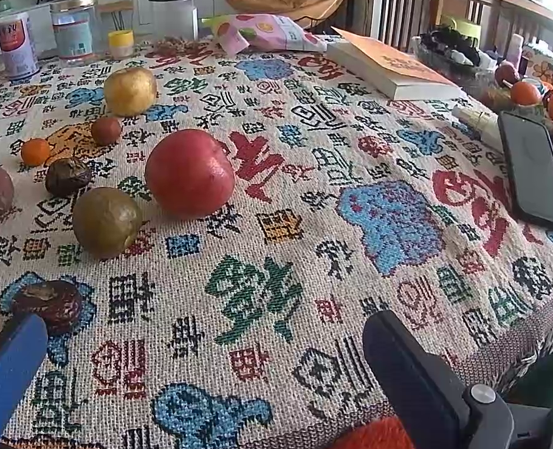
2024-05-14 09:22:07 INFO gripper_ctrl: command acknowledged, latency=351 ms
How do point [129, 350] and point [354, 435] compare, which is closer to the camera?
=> point [354, 435]
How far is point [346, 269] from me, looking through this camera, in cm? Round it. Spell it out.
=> twenty-six centimetres
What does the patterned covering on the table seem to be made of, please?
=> Woven fabric
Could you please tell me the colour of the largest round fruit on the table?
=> Pinkish red
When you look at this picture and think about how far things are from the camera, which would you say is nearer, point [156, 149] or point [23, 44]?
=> point [156, 149]
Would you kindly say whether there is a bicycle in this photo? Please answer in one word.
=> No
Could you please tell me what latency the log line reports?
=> The log line reports a latency of 351 ms.
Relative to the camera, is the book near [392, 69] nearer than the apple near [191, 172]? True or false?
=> false
